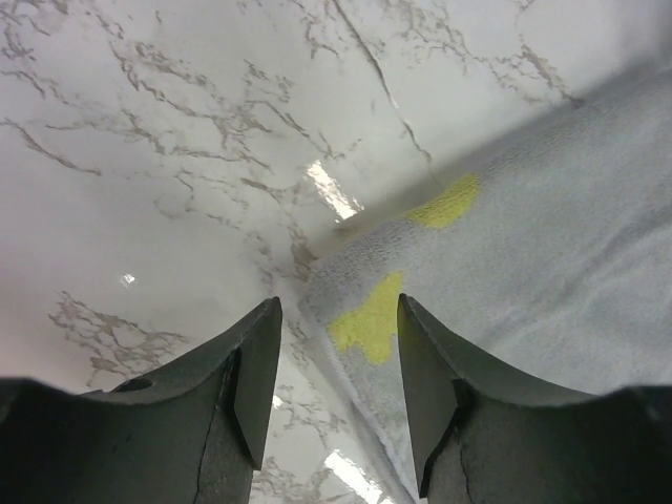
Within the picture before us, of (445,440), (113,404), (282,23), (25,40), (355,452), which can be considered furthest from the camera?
(355,452)

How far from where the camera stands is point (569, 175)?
0.21m

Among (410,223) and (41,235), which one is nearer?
(41,235)

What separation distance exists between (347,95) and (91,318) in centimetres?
13.3

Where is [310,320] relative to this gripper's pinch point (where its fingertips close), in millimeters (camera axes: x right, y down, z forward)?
(-12, 11, 35)

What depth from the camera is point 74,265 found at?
147 millimetres

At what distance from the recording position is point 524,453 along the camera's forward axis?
5.2 centimetres

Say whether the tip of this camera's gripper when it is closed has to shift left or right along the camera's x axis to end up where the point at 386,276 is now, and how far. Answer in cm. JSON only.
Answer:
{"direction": "right", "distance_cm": 2.2}

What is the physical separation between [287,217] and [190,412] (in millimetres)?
117

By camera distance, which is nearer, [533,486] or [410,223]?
[533,486]

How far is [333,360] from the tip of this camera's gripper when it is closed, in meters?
0.04

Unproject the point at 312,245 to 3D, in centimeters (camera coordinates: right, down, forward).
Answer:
(-1.3, -0.4, 17.9)

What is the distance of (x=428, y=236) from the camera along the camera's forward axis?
0.18 meters

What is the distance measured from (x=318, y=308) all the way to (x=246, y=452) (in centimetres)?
8.4

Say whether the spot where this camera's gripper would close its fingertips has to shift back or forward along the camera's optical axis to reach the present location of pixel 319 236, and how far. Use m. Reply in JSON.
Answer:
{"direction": "forward", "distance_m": 0.030}

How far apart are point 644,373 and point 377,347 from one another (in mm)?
210

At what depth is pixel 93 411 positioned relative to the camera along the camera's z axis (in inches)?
1.70

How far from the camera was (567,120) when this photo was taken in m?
0.21

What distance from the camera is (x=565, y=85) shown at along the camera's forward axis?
8.27 inches

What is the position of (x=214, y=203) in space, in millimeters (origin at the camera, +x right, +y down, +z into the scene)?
(-50, -20, 160)

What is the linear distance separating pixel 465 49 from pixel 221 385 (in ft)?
0.58

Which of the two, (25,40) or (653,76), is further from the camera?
(653,76)

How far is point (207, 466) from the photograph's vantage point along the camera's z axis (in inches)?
2.78

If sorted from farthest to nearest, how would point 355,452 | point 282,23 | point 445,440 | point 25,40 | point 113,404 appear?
point 355,452 → point 282,23 → point 25,40 → point 445,440 → point 113,404

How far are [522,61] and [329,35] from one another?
0.10m

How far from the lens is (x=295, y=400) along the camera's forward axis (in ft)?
0.63

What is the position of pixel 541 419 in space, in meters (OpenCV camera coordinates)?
(0.021, 0.018, 0.044)
